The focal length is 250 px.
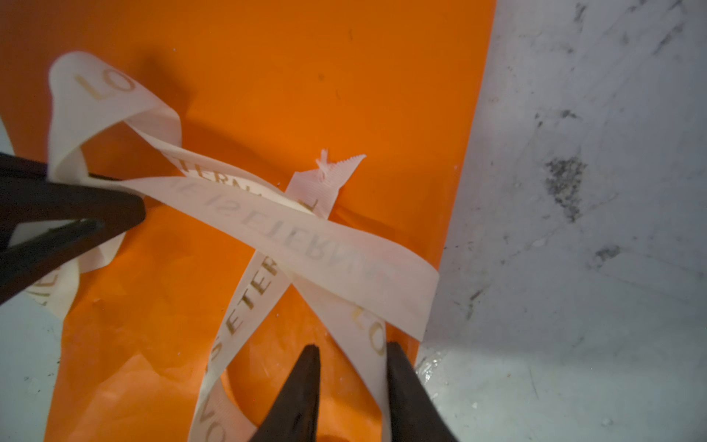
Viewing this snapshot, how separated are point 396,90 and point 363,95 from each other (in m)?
0.013

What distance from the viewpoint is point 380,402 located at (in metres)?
0.076

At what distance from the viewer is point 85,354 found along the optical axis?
123 millimetres

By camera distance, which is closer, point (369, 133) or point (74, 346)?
point (369, 133)

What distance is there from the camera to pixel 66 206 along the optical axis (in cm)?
8.9

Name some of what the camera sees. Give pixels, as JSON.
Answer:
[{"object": "cream ribbon", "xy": [317, 245]}]

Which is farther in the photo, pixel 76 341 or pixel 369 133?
pixel 76 341

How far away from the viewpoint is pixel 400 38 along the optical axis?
3.90 inches

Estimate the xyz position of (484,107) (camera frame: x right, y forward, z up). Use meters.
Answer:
(0.065, 0.119, 0.048)

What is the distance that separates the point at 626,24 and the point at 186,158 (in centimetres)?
19.4

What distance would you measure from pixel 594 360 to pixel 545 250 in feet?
0.159

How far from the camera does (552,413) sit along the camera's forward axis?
11.3 centimetres

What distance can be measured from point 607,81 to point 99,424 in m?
0.276

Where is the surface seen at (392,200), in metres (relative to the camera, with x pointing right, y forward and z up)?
(0.017, 0.099, 0.005)

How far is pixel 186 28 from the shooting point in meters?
0.111

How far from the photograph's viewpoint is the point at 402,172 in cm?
9.9

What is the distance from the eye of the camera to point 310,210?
10.3 cm
